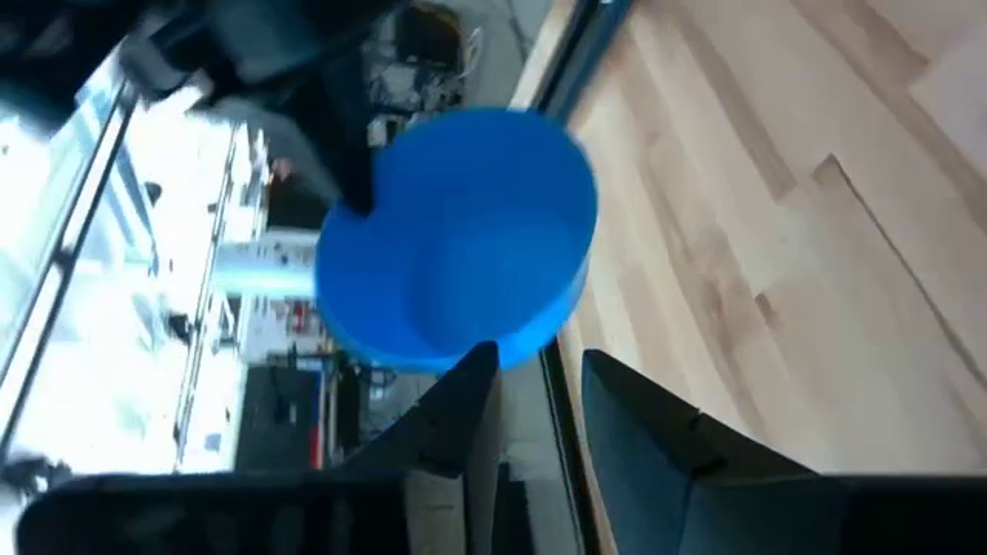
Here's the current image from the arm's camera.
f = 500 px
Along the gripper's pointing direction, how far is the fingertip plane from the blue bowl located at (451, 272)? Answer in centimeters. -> 12.3 centimetres
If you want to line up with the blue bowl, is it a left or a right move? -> left
